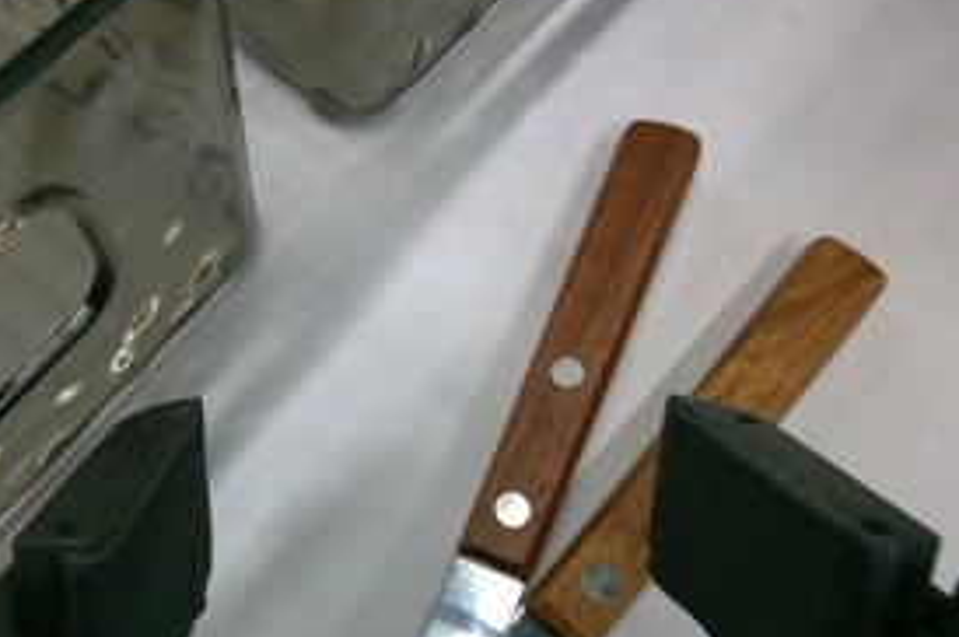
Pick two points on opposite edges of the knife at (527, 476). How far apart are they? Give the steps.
True size ~ 1.2 cm
Edge pixels: (493, 462), (561, 490)
Size in pixels = sqrt((561 - 493)**2 + (490 - 462)**2) = 74 px
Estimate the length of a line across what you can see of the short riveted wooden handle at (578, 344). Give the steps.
True size ~ 1.3 cm
Edge pixels: (546, 331), (614, 359)
Size in pixels = sqrt((614 - 546)**2 + (359 - 331)**2) = 74 px
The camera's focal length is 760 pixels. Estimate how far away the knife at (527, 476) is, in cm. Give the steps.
Distance from the camera = focal length * true size / size in pixels = 760 * 1.2 / 74 = 12.3 cm
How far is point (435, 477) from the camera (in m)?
0.14
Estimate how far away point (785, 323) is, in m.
0.14
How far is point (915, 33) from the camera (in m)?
0.18
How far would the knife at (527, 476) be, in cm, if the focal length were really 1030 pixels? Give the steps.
Distance from the camera = focal length * true size / size in pixels = 1030 * 1.2 / 74 = 16.7 cm
